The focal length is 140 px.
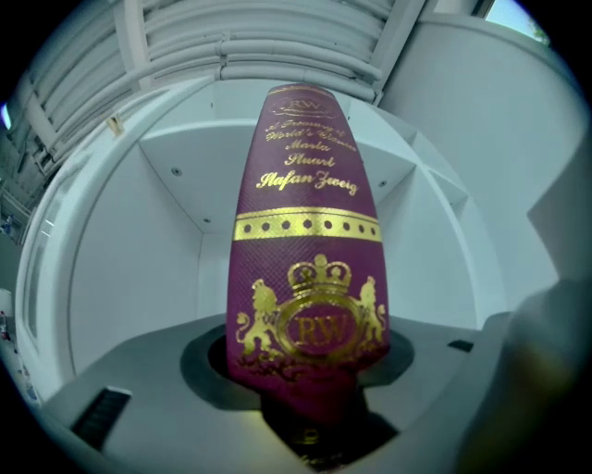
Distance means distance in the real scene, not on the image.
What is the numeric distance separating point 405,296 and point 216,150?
362mm

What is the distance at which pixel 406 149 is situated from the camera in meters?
0.181

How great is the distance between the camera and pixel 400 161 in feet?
0.562

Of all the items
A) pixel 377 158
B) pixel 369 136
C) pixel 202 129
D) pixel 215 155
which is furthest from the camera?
pixel 369 136

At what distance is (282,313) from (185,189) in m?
0.222

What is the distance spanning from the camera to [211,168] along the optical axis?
155 millimetres

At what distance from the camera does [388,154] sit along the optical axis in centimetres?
16.2

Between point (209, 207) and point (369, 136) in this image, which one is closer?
point (209, 207)

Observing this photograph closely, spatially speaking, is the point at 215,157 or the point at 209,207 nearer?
the point at 215,157

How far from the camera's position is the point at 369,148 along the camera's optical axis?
0.156 m

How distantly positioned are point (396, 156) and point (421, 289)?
0.210 m

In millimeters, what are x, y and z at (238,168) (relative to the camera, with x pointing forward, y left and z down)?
(164, 76, -90)

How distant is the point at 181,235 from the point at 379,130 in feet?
1.461

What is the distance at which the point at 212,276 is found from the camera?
0.269 metres

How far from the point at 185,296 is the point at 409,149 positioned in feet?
1.548

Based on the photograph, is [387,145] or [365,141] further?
[387,145]

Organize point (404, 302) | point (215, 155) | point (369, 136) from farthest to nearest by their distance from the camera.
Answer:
point (369, 136), point (404, 302), point (215, 155)

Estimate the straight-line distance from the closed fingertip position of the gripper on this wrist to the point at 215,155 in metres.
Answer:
0.188

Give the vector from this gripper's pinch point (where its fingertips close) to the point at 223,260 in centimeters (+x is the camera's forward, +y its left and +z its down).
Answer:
(17.7, 17.0, -0.1)

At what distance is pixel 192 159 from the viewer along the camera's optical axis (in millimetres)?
137

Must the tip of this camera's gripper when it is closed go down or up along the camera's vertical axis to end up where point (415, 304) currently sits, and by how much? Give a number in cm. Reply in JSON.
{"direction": "down", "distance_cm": 5.9}

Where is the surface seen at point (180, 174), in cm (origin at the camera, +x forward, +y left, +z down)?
(14.9, 15.8, -8.6)

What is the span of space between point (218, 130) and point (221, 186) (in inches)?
3.36

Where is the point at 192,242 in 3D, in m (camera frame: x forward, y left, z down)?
(0.243, 0.208, 0.010)

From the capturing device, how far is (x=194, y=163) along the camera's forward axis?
0.466ft

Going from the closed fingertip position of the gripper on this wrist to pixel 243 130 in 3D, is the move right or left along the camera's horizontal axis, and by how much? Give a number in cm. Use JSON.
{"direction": "left", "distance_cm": 6.4}

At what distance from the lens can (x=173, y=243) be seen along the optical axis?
180mm
